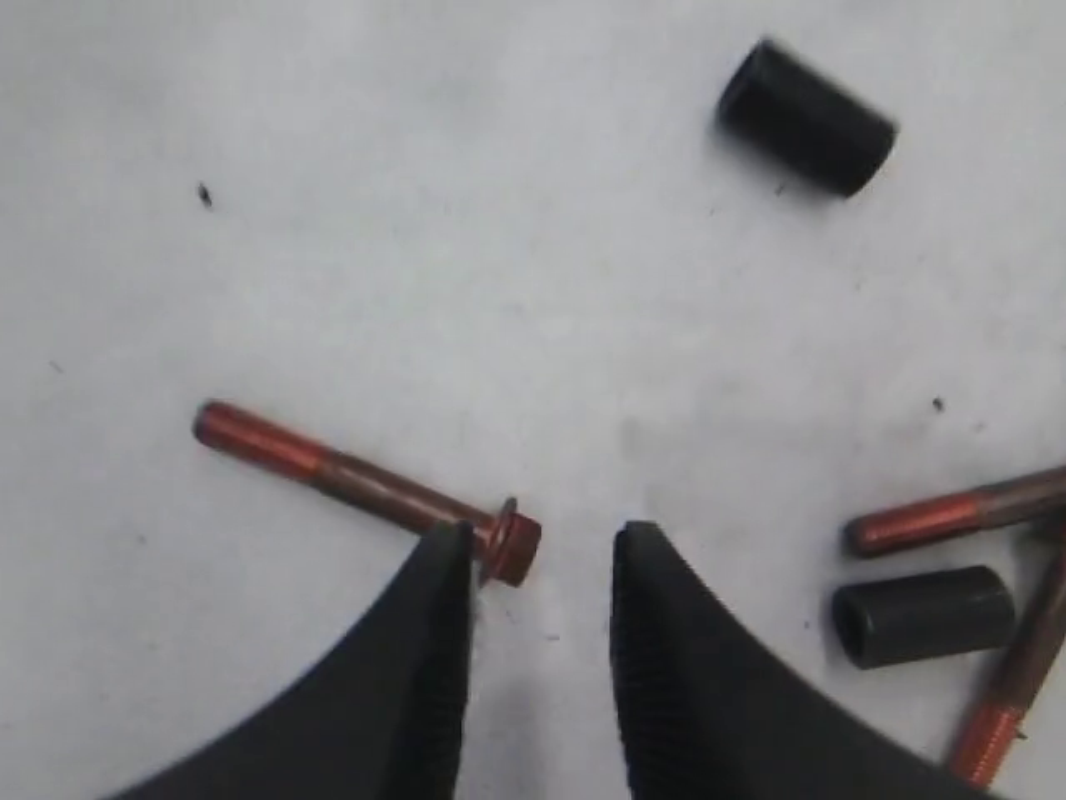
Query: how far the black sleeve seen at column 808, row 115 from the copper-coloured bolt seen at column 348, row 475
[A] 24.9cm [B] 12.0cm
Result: [B] 12.0cm
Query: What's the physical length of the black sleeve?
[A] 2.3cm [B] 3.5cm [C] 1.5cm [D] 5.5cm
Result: [B] 3.5cm
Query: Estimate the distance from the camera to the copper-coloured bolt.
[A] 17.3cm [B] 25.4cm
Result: [A] 17.3cm
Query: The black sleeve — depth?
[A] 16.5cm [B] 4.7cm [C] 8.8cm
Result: [A] 16.5cm
